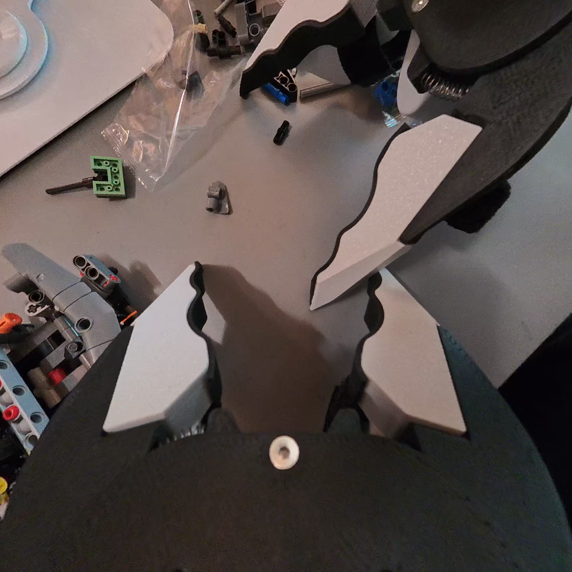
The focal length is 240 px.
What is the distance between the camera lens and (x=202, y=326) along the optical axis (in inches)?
4.18

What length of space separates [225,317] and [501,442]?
0.414 ft

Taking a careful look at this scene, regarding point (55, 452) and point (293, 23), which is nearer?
point (55, 452)

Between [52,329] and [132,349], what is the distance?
3.70 inches

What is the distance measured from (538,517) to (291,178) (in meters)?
0.168

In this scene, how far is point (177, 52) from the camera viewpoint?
17.6 centimetres

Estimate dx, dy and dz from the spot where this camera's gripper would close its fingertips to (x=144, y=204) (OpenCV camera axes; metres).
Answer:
(-0.093, -0.038, 0.006)

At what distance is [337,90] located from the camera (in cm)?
17.0

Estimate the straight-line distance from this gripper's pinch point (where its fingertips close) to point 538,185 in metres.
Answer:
0.173

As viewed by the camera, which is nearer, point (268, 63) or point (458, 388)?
point (458, 388)

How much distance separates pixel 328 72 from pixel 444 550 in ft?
0.684

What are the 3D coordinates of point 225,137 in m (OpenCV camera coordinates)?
(-0.042, -0.102, 0.165)

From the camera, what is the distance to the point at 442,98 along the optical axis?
85 millimetres

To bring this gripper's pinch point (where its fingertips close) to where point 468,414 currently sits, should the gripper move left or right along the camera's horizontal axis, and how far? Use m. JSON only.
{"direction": "right", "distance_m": 0.045}

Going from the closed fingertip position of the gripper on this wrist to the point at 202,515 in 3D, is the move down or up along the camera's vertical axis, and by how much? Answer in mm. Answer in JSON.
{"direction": "down", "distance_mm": 55}

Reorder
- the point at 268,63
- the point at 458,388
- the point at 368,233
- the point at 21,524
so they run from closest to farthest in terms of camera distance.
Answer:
the point at 21,524 < the point at 458,388 < the point at 368,233 < the point at 268,63

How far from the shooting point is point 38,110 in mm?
165

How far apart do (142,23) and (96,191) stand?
139 millimetres

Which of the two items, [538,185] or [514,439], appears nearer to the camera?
[514,439]

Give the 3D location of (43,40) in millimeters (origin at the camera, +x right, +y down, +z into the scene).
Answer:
(-171, -173, 169)

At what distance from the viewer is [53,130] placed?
0.531ft

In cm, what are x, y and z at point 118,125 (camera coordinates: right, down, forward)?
(-11.6, -11.1, 16.6)

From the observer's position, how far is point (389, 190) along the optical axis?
93 mm

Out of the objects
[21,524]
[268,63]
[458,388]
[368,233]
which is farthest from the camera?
[268,63]

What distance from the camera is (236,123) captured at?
0.547 feet

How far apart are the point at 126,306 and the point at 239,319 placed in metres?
0.067

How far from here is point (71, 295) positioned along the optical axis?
0.114 meters
